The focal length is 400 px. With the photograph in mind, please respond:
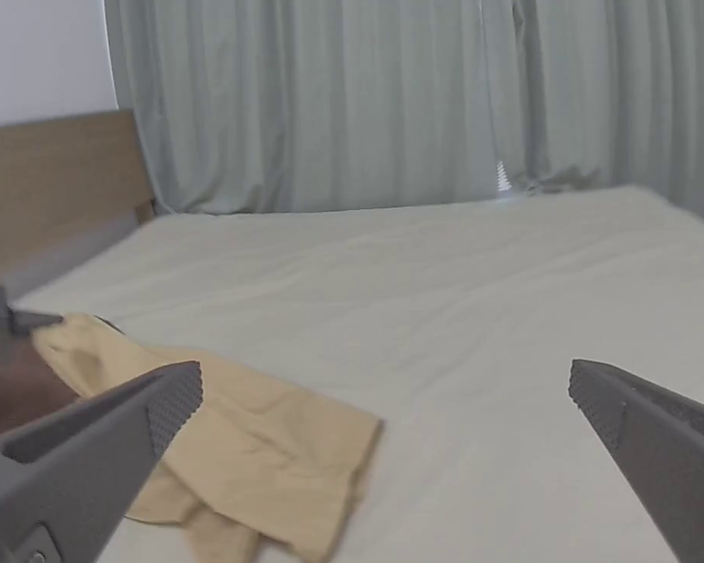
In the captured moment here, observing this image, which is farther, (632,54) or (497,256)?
(632,54)

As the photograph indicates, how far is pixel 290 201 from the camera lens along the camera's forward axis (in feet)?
5.055

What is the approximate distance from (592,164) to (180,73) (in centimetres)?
164.0

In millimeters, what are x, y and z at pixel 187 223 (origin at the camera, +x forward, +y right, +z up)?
(1518, -650, 204)

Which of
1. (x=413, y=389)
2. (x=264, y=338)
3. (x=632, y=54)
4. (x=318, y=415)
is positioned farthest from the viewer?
(x=632, y=54)

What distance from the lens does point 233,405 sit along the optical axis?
51.0cm

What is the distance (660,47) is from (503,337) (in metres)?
1.268

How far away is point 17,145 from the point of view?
973 millimetres

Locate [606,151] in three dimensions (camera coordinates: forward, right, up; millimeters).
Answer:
(1233, 935, 431)

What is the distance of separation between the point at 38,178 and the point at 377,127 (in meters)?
1.175

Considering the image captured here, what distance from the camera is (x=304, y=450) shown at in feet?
1.601

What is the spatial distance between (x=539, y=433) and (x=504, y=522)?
134 millimetres

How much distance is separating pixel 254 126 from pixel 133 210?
62.1 cm

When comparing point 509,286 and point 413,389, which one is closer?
point 413,389

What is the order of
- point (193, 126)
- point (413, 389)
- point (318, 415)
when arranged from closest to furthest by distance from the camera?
1. point (318, 415)
2. point (413, 389)
3. point (193, 126)

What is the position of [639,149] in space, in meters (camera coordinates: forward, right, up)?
(1.212, 1.084, 0.437)

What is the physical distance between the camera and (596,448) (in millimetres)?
430

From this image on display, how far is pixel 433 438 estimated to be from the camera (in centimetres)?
51.2

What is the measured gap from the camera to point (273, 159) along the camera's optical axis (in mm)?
1492

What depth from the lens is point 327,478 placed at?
1.532 ft

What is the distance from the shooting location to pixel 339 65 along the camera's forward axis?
4.161 feet

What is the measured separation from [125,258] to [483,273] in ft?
3.535

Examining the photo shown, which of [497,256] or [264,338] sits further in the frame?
[497,256]
